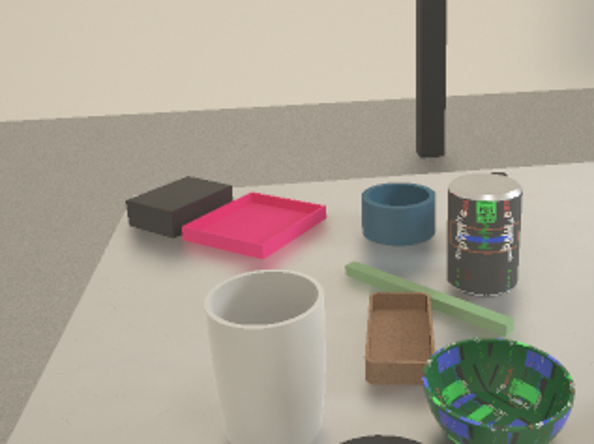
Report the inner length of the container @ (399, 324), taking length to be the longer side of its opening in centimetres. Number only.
11.1
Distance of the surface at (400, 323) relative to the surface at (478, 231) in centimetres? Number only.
11.7
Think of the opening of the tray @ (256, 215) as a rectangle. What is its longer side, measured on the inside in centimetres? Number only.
13.2
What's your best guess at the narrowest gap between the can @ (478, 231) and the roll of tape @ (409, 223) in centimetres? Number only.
7.8
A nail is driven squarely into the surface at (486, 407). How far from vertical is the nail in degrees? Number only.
0
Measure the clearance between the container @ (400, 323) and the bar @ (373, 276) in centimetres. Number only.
1.0
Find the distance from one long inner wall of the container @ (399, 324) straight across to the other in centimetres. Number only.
5.2
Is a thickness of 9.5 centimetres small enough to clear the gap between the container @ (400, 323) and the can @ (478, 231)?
no
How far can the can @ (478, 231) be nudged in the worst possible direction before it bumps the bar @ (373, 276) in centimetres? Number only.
2.6
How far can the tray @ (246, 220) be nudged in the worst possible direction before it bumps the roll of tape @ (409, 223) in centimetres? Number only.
5.8
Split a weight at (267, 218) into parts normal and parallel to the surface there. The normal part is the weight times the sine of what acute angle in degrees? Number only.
90
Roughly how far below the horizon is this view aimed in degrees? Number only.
23
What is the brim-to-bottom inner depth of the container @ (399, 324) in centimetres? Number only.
1.8
